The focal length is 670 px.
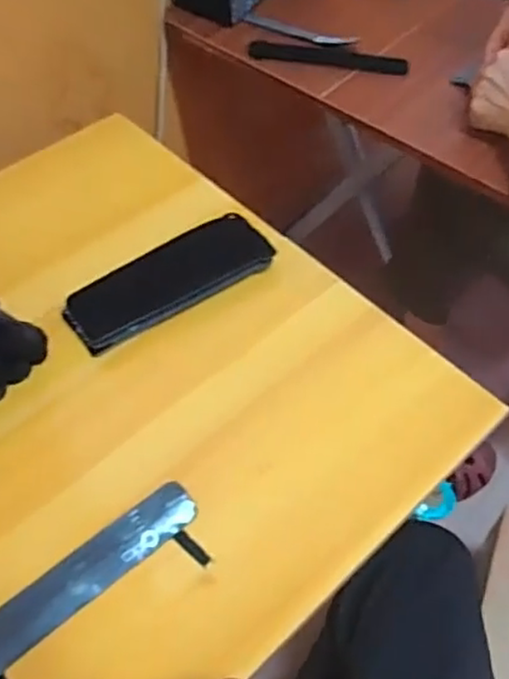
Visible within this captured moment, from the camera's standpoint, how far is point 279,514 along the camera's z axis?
0.55 m

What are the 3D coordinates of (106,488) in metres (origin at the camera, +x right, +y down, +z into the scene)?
(-0.121, 0.126, 0.566)

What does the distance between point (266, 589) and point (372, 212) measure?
656 mm

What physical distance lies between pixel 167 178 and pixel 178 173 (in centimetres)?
1.5

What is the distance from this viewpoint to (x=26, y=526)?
1.787 ft

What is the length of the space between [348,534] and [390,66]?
601 millimetres

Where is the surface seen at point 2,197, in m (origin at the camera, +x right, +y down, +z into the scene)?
(-0.270, -0.153, 0.765)

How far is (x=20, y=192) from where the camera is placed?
77.1cm

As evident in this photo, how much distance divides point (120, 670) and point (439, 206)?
0.69m

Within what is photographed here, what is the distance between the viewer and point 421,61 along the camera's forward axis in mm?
848

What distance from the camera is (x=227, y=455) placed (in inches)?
23.26

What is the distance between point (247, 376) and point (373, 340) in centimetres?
12.5

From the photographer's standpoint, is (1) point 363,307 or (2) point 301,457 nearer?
(2) point 301,457

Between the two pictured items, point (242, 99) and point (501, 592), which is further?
point (242, 99)

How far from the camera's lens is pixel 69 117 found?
933 mm

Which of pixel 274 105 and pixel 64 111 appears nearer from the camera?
pixel 64 111

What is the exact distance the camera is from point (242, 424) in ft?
2.00

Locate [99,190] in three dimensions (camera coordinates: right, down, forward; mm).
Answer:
(-171, -165, 781)

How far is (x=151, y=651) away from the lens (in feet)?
1.59

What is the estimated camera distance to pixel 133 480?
57.2cm

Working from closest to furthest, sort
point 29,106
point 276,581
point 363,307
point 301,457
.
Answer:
point 276,581
point 301,457
point 363,307
point 29,106

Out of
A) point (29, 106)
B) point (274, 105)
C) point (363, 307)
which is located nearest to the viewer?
point (363, 307)
